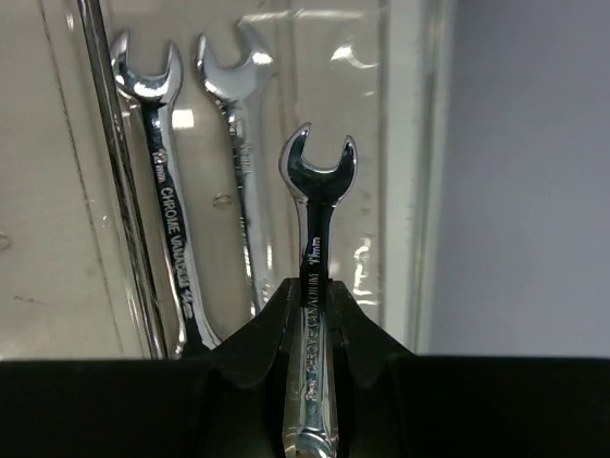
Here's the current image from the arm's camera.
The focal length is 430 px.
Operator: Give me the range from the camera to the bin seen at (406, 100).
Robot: The distance between the camera and the bin seen at (406, 100) comes out to 208 mm.
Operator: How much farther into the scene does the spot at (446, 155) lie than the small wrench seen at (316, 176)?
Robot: Behind the small wrench seen at (316, 176), at a greater camera distance, sits the spot at (446, 155), by 116 mm.
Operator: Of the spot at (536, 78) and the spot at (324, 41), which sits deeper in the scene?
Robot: Depth comparison of the spot at (536, 78) and the spot at (324, 41): the farther is the spot at (536, 78).
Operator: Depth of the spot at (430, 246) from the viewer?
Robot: The range from the camera to the spot at (430, 246) is 267 mm.
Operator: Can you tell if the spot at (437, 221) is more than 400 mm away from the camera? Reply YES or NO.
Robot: NO.
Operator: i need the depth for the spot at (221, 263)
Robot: From where the picture was taken, the spot at (221, 263) is about 182 mm away.
